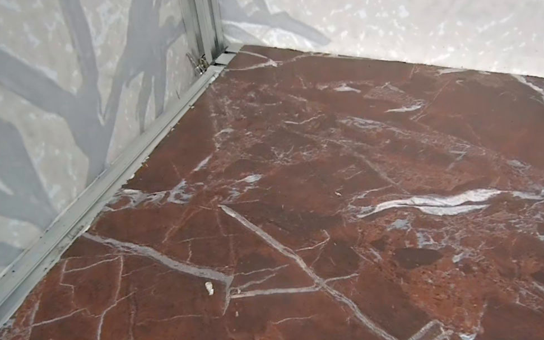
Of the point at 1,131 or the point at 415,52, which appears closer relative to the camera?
the point at 1,131

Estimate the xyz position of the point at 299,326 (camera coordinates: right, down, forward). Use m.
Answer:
(0.015, 0.076, 0.186)

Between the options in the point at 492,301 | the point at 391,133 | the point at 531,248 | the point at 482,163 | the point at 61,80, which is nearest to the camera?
the point at 492,301

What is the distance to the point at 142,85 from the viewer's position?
0.41 metres

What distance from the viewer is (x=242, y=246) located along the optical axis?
0.23 meters

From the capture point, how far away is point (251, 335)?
0.18 metres

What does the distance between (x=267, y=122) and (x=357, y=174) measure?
97 millimetres

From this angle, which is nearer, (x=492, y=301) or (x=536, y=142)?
(x=492, y=301)

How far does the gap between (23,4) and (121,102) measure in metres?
0.11

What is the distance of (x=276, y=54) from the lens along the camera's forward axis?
0.43m

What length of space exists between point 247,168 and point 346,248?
0.10 metres

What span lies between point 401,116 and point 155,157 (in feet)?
0.67

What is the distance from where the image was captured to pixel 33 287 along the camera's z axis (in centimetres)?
21.7

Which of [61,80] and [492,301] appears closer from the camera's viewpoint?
[492,301]

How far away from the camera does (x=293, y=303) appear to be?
196 millimetres

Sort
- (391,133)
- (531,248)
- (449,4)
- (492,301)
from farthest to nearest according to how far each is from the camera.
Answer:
(449,4), (391,133), (531,248), (492,301)

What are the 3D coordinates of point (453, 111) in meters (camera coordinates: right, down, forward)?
(0.155, -0.044, 0.323)

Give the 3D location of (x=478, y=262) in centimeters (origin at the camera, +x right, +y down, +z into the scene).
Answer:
(12.0, 5.0, 20.6)

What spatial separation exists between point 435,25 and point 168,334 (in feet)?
1.24

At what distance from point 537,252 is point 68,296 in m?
0.27

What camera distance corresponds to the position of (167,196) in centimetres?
26.8

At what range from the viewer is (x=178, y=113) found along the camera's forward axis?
0.35m

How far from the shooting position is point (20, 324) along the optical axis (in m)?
0.20
